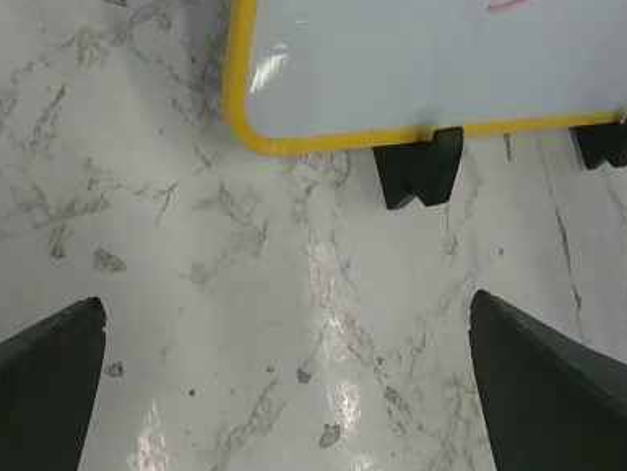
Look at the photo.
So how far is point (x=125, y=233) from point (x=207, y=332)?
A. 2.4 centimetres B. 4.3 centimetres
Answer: B
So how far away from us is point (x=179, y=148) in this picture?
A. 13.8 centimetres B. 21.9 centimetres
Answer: B
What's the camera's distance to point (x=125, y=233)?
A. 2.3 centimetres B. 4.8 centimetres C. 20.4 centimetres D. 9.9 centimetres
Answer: C
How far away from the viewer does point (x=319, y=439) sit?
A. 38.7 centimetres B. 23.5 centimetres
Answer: B
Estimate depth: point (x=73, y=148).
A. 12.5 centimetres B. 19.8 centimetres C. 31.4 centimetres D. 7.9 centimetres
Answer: B
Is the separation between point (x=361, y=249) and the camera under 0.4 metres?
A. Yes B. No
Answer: A
